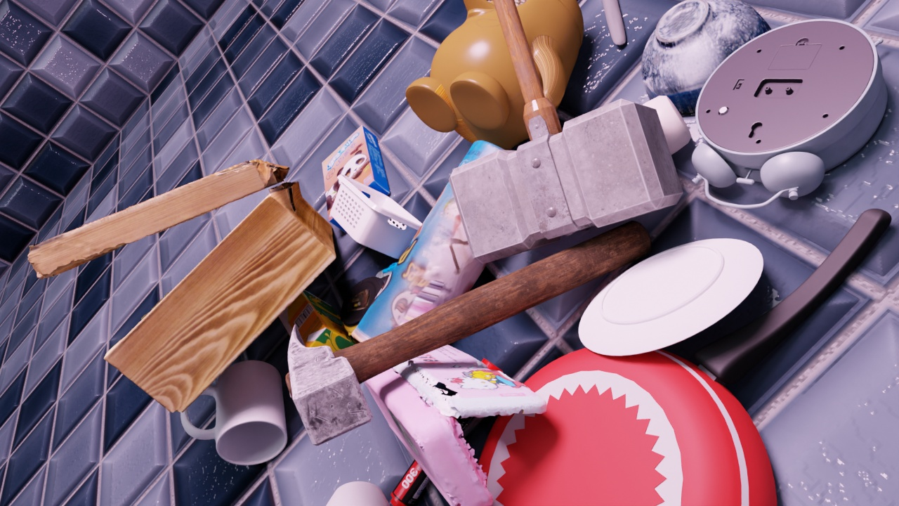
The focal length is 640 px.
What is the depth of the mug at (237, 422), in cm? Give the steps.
Opposite edges: (179, 413), (285, 413)
True span across the line of sight ≈ 11.8 cm
Apparent span = 285 − 179 = 106 px
Depth = focal length × true span ÷ apparent span = 640 × 11.8 ÷ 106 = 71.2 cm
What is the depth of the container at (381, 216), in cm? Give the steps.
Opposite edges: (334, 198), (413, 237)
True span across the line of sight ≈ 10.6 cm
Apparent span = √((413 − 334)² + (237 − 198)²) = 88 px
Depth = focal length × true span ÷ apparent span = 640 × 10.6 ÷ 88 = 77.1 cm
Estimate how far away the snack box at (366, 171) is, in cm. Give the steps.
Opposite edges: (363, 126), (342, 230)
True span across the line of sight ≈ 14.8 cm
Apparent span = √((363 − 342)² + (230 − 126)²) = 106 px
Depth = focal length × true span ÷ apparent span = 640 × 14.8 ÷ 106 = 89.4 cm
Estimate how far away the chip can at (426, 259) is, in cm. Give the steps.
Opposite edges: (500, 148), (359, 342)
True span across the line of sight ≈ 23.5 cm
Apparent span = √((500 − 359)² + (342 − 148)²) = 240 px
Depth = focal length × true span ÷ apparent span = 640 × 23.5 ÷ 240 = 62.7 cm
